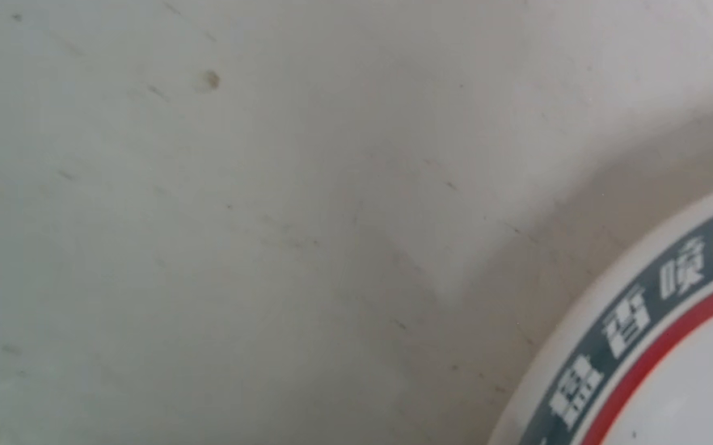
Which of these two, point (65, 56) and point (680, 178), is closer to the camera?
point (65, 56)

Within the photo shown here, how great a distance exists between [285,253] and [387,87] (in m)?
0.03

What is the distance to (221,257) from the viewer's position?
8.8 cm

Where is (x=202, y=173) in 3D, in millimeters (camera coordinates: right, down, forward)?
(-21, -7, 87)

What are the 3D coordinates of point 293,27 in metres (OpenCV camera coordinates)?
(-0.009, -0.029, 0.088)

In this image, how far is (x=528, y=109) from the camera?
0.323ft

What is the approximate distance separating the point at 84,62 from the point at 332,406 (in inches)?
2.33

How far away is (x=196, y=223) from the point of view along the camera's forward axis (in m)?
0.09

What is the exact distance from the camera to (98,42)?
83 millimetres

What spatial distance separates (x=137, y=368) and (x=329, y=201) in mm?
34

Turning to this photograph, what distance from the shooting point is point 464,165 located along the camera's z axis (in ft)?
0.31

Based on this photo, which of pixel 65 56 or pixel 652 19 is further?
pixel 652 19

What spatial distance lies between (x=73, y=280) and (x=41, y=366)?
1.1 cm

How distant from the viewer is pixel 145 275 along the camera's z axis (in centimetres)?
8.6

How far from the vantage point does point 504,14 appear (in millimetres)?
97

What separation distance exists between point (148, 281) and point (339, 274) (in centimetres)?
2.7

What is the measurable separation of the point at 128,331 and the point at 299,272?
2.4 cm

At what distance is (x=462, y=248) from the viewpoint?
9.5cm

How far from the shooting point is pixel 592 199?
10.1 cm

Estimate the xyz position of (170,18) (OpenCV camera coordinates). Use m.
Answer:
(-0.025, -0.028, 0.085)
